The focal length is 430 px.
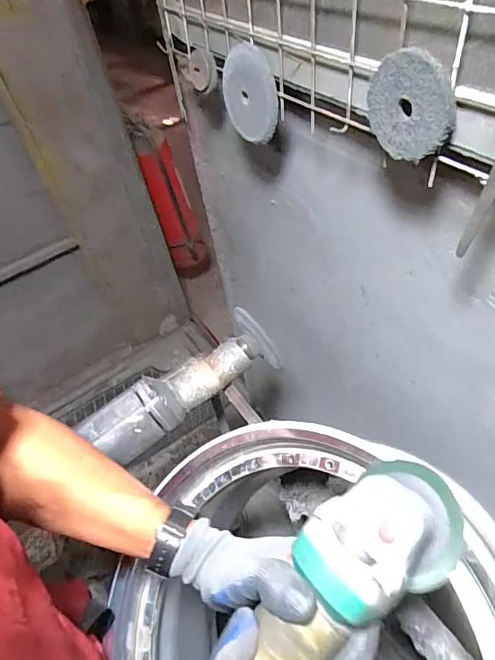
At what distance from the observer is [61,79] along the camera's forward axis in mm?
1091

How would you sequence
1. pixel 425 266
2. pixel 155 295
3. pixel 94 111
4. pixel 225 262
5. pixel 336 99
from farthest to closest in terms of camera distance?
pixel 155 295 → pixel 94 111 → pixel 225 262 → pixel 425 266 → pixel 336 99

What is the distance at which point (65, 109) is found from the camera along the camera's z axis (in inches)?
44.46

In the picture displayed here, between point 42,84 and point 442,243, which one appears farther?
point 42,84

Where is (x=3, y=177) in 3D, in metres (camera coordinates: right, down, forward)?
(-0.620, -0.392, 1.123)

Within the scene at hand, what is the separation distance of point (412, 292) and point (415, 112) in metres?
0.268

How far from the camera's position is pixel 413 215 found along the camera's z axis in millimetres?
499

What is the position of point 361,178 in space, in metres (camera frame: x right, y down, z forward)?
(0.148, -0.197, 0.547)

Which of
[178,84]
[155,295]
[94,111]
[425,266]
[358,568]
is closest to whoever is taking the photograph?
[358,568]

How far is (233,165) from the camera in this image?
777mm

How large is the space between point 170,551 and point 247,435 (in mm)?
141

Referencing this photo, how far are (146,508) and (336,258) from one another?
18.18 inches

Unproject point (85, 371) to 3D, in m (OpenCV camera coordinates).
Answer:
(-0.589, 0.148, 1.617)

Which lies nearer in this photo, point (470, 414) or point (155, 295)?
point (470, 414)

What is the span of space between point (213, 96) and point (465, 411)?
25.01 inches

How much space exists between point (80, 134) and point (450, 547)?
1.242 metres

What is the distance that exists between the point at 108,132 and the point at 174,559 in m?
1.177

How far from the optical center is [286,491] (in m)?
0.647

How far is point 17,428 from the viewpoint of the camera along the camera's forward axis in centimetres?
38.3

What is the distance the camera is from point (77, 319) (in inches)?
57.60

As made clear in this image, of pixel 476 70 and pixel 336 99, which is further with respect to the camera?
pixel 336 99

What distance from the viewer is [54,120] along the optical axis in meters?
1.123

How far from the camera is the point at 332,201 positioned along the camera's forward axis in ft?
2.047
